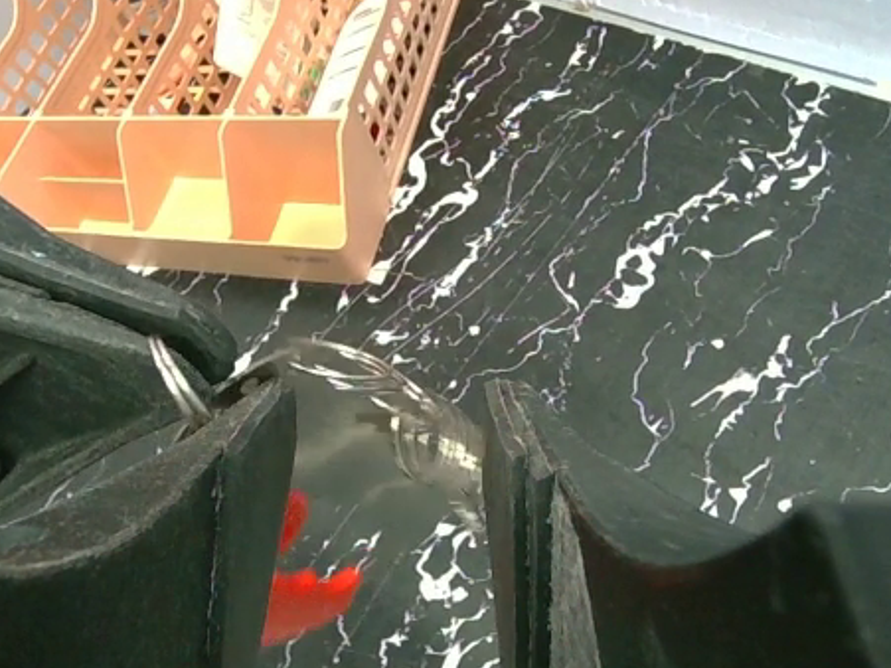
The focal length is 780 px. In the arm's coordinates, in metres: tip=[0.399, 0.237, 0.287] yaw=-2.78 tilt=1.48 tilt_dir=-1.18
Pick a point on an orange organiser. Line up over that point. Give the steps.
Orange organiser: at (103, 119)
Where the gripper would land: (564, 645)
Gap right in the picture ~ -0.254 m
Gap up in the picture ~ 0.321 m
Picture right, in the arm's axes = (cos(yaw), sin(yaw)) = (cos(-2.78), sin(-2.78)) = (-0.935, -0.354)
Picture up, in the arm's axes = (-sin(yaw), cos(yaw)) = (0.354, -0.935)
Move = gap right * picture right + gap up * picture up = -0.254 * (-0.935, -0.354) + 0.321 * (0.354, -0.935) = (0.351, -0.210) m
Goal = tip + move = (0.399, 0.237) + (0.351, -0.210) = (0.750, 0.027) m
Distance to move = sqrt(0.351**2 + (-0.210)**2) = 0.409 m
Already lined up (within 0.02 m)? 0.409 >= 0.02, so no
